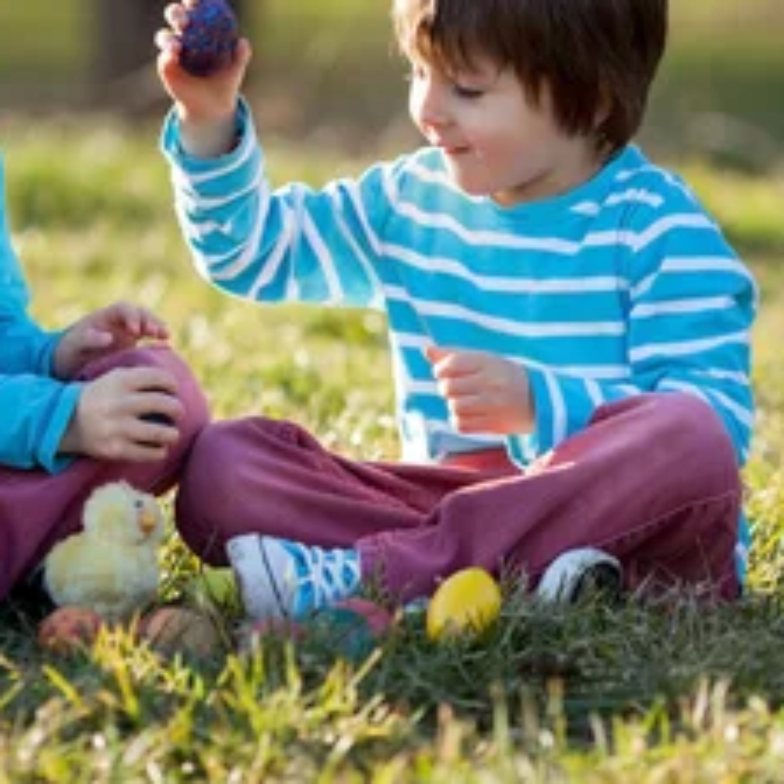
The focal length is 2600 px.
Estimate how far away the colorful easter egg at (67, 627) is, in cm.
318.9
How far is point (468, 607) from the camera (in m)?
3.20
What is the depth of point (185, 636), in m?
3.17
